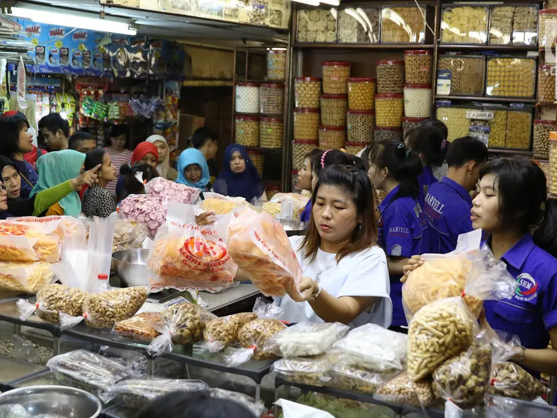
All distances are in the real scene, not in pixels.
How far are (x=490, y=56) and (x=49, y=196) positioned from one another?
146 inches

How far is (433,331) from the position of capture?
1.79 metres

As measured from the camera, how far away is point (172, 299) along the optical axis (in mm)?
2925

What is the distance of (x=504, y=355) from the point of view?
1.95 meters

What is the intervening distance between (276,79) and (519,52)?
7.39ft

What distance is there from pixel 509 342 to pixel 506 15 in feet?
14.5

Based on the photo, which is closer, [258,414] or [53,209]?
[258,414]

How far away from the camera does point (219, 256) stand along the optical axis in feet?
8.65

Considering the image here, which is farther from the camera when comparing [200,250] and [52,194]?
[52,194]

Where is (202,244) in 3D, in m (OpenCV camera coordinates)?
(-0.28, 0.13, 2.62)

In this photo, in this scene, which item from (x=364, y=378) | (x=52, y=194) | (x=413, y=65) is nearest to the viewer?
(x=364, y=378)

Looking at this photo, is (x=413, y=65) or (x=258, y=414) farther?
(x=413, y=65)

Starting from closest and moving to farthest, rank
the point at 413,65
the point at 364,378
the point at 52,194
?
the point at 364,378
the point at 52,194
the point at 413,65

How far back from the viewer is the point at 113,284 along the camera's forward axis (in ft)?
10.6

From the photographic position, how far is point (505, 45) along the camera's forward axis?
583 centimetres

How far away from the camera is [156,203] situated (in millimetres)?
3938

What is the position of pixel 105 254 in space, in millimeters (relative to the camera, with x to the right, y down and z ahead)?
(-707, 186, 2865)

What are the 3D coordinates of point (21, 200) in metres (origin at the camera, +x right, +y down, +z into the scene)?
(-1.77, -0.06, 4.80)

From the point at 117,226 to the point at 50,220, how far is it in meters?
0.57

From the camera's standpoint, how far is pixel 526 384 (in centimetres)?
193

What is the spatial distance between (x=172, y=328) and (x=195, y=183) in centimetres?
445

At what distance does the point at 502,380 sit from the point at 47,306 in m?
1.48

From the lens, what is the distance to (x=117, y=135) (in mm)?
7374
